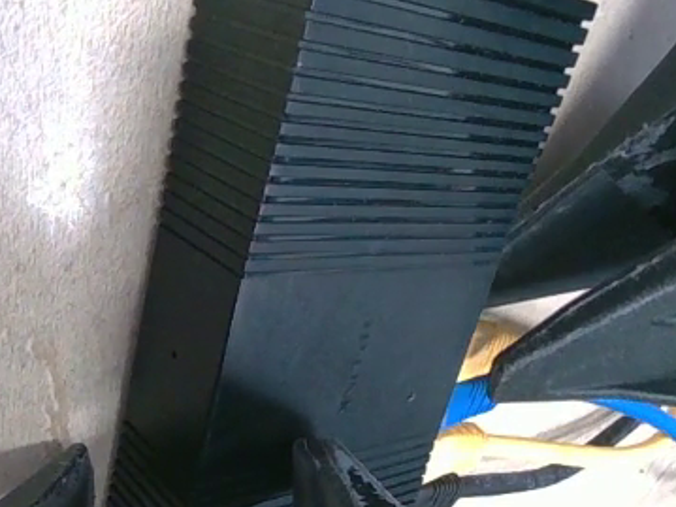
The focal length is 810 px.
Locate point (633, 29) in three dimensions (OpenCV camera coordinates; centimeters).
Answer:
(7.2, -5.5, 21.3)

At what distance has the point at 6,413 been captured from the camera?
0.434ft

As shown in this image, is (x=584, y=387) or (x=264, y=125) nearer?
(x=264, y=125)

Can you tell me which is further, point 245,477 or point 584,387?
point 584,387

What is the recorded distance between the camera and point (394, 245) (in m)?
0.141

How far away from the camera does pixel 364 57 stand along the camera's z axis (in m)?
0.122

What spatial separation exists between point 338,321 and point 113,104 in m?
0.051

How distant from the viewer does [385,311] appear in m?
0.147

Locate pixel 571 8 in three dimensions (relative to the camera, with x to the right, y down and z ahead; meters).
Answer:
(0.039, -0.041, 0.146)

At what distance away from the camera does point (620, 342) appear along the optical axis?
173 mm

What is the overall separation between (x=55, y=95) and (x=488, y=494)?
19.3 centimetres

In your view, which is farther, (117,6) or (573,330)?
(573,330)

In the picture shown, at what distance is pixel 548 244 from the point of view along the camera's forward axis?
193mm

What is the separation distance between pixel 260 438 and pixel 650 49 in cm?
15.1

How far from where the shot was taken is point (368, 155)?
12.9cm

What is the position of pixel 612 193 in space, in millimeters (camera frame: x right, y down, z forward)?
(60, -13, 189)

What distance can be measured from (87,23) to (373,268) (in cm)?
6.0

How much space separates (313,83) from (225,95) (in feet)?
0.049

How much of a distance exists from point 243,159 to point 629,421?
0.236 metres

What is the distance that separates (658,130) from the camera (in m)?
0.182

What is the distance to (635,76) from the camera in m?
0.223

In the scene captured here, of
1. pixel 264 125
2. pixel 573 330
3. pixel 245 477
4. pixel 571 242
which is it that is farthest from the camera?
pixel 571 242

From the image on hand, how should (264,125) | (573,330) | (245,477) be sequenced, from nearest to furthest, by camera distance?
(264,125) → (245,477) → (573,330)
